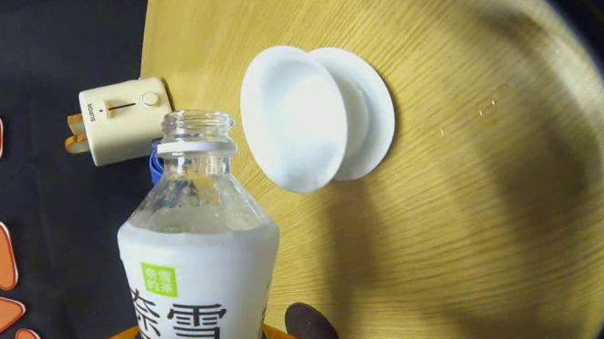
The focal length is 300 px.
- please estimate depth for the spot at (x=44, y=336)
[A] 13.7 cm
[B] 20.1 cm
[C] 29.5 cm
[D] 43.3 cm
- [C] 29.5 cm
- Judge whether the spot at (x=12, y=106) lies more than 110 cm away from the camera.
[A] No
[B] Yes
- [A] No
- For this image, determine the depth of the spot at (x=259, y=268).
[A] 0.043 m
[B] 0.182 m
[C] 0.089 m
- [C] 0.089 m
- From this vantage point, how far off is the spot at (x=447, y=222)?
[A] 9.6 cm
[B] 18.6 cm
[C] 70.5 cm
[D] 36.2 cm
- [B] 18.6 cm
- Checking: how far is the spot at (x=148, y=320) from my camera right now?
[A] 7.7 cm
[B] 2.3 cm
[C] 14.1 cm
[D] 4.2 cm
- [A] 7.7 cm
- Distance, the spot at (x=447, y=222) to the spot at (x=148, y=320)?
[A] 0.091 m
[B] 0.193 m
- [B] 0.193 m
